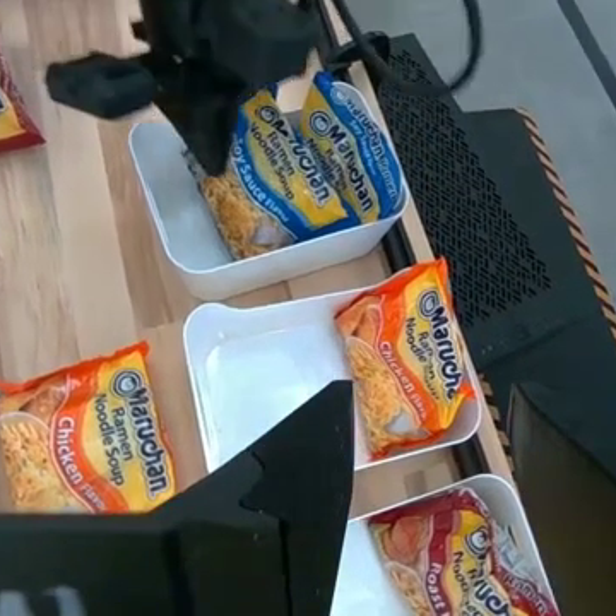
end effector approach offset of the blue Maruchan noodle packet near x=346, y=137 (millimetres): 372
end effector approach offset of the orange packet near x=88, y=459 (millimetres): 223
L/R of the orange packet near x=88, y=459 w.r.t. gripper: left
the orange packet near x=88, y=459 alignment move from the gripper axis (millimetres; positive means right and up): -215, -173
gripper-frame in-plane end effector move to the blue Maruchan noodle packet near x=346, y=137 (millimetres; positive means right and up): -41, 31
